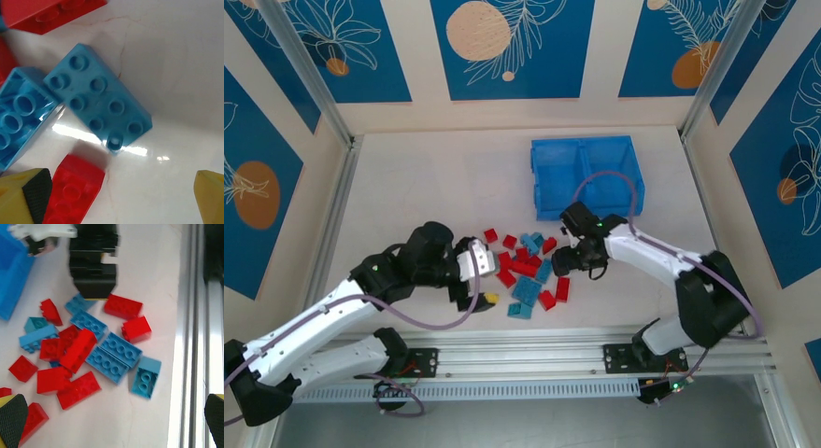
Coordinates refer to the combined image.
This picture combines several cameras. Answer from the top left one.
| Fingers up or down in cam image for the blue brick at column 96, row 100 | Up |
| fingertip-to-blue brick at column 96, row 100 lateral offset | 0.6 inches to the left |
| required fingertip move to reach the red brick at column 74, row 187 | 1.3 inches to the left, 1.1 inches down and 0.7 inches forward |
